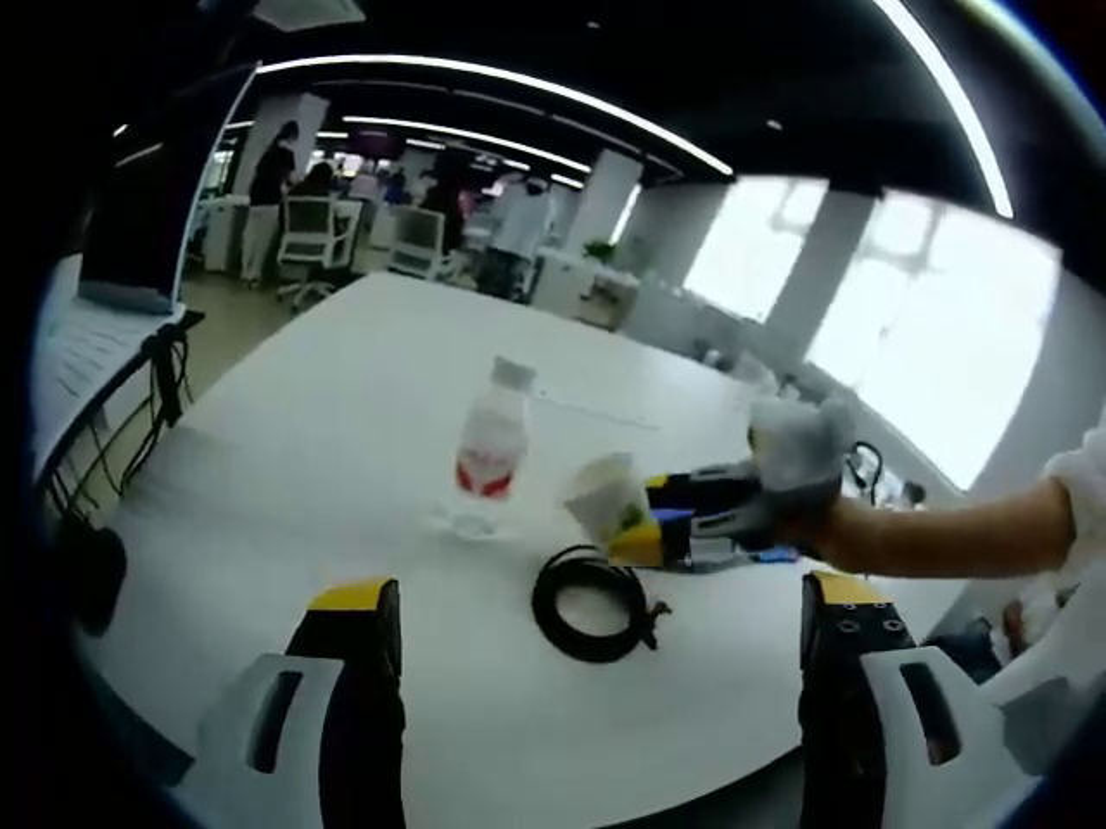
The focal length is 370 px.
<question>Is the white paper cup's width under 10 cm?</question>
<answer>Yep</answer>
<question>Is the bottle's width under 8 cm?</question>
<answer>Yep</answer>
